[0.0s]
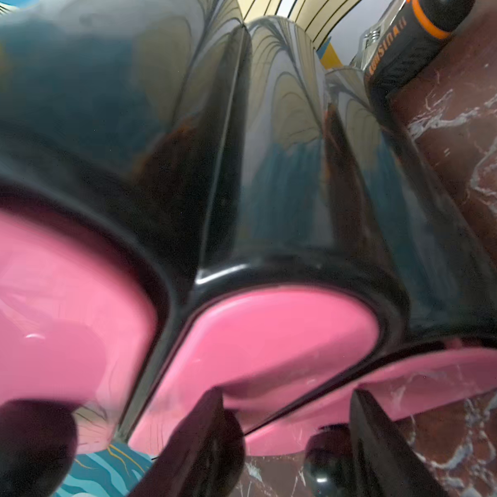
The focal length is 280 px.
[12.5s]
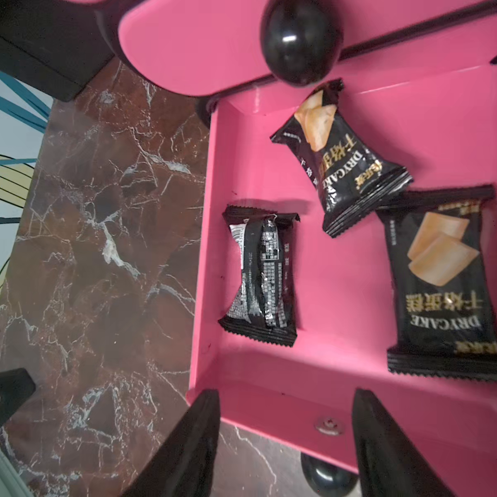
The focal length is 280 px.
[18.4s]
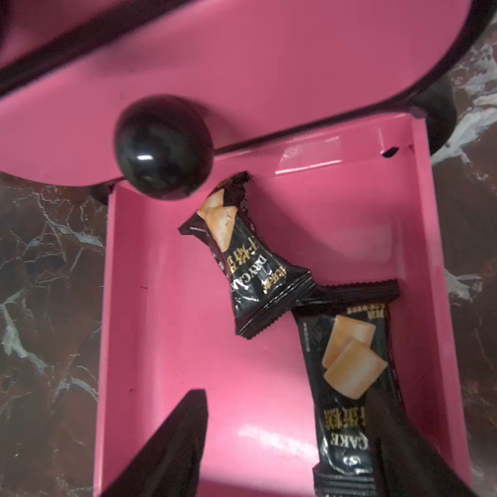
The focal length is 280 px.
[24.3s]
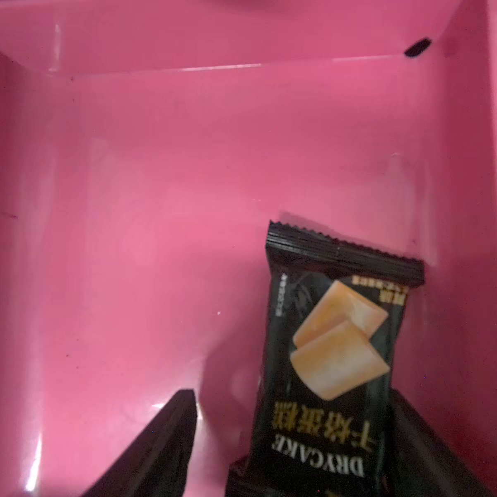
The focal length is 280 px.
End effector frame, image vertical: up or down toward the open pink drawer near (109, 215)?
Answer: up
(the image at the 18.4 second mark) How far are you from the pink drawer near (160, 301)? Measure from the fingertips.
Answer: 118 millimeters
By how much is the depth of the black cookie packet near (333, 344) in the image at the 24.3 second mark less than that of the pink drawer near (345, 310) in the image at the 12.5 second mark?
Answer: 79 millimeters
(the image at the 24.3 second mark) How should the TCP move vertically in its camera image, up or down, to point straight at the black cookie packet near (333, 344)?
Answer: up
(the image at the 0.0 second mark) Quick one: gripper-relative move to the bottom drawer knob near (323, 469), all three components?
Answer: right 16 millimeters, down 47 millimeters and forward 5 millimeters
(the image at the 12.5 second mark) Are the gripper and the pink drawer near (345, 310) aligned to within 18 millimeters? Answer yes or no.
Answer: no
